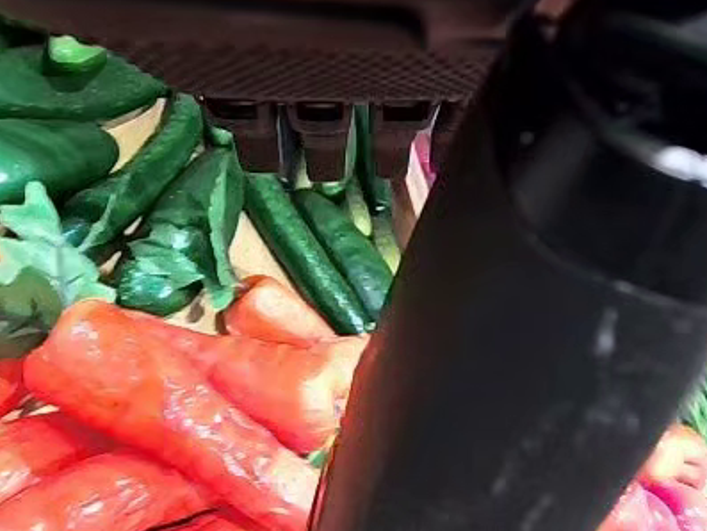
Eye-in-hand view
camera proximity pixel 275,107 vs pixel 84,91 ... Pixel 275,107
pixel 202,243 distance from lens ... 31.2 cm
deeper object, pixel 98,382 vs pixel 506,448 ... Pixel 98,382
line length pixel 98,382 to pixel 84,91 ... 18.7 cm
